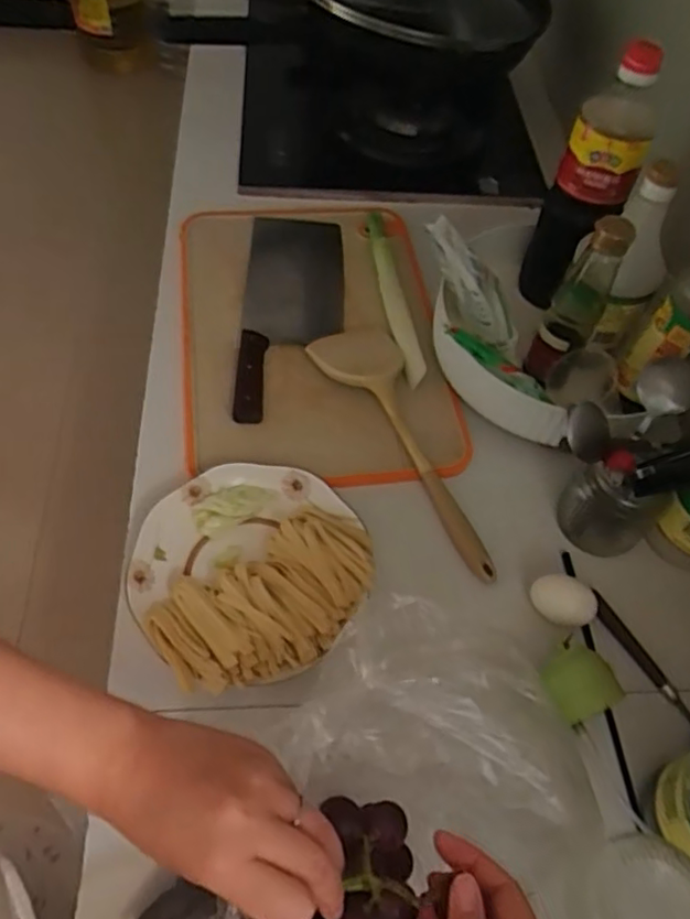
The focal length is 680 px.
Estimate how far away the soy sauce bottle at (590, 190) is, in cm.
70.1
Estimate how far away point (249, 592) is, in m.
0.568
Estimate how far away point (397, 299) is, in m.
0.803
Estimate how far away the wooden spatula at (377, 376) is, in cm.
68.2
